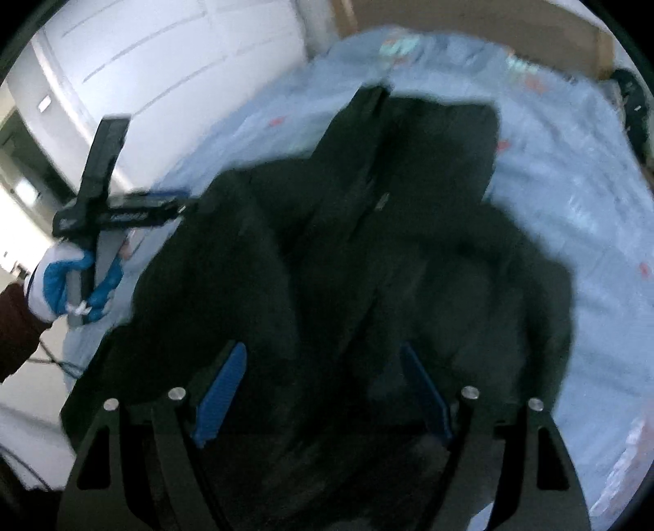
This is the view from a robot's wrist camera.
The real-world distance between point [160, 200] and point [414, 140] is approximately 28 cm.
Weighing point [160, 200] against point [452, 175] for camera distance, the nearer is point [160, 200].
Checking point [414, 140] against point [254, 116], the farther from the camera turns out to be point [254, 116].
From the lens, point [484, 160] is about 25 cm away.
